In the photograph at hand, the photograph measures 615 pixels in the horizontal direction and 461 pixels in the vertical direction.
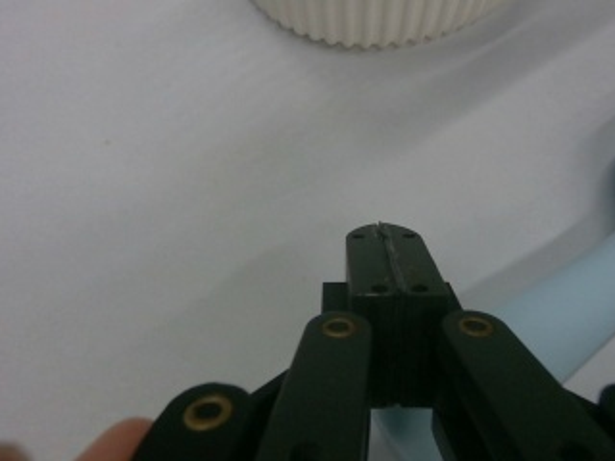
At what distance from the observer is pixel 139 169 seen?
168 mm

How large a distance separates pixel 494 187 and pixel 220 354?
11.5cm

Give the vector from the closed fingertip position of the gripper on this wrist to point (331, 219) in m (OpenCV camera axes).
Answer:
(-0.011, -0.011, 0.041)

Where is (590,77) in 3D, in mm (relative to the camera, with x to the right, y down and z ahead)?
(123, -66, 169)

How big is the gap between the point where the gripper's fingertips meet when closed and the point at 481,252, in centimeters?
5.2

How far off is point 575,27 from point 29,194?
0.243 metres

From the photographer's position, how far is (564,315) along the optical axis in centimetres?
12.8

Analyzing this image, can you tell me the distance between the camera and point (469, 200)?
15.1cm

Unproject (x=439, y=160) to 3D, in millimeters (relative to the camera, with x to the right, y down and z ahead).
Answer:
(52, -27, 159)

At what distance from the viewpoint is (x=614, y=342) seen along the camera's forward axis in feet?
0.417

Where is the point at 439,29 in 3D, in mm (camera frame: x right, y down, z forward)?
(53, -81, 163)

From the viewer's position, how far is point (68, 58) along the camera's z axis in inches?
7.65

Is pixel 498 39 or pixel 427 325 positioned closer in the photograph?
pixel 427 325

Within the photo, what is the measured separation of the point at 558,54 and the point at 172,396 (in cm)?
20.6

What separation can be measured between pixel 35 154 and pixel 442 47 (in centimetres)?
17.6

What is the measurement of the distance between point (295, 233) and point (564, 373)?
100 millimetres

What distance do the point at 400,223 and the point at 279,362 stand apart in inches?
2.51

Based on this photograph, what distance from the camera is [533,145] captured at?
158mm

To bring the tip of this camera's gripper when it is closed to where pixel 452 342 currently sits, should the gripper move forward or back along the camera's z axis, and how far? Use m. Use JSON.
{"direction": "back", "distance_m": 0.047}

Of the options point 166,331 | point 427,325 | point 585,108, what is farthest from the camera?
point 585,108

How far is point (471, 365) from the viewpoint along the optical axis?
0.059 meters

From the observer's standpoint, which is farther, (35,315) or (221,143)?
(221,143)

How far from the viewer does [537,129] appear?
161 millimetres

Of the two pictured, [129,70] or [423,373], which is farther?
[129,70]

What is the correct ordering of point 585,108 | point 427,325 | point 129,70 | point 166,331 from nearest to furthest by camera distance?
point 427,325
point 166,331
point 585,108
point 129,70

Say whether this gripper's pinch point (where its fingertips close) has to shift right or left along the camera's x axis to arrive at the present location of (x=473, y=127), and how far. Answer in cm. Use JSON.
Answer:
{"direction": "right", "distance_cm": 4.7}

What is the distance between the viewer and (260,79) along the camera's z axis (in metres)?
0.182
